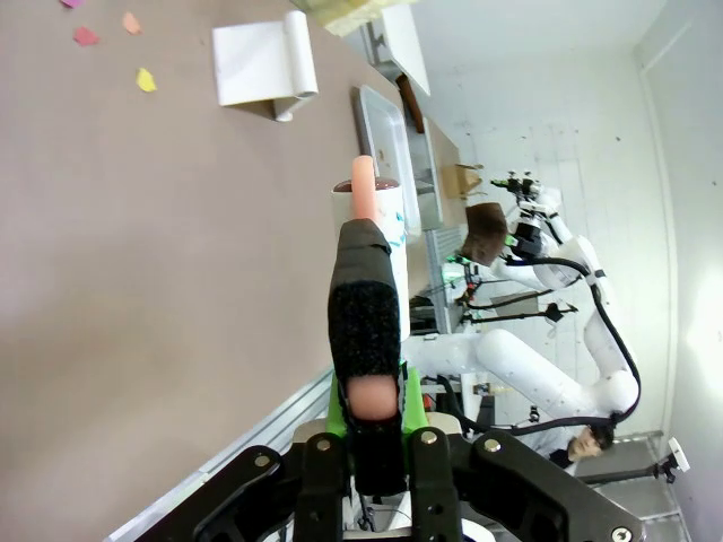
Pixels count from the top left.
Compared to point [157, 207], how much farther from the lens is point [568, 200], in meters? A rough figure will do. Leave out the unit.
3.1
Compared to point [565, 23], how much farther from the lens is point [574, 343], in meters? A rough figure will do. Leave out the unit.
1.1
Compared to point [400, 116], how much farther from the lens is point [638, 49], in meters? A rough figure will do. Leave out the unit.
1.7
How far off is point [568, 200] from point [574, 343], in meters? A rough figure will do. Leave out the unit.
1.4
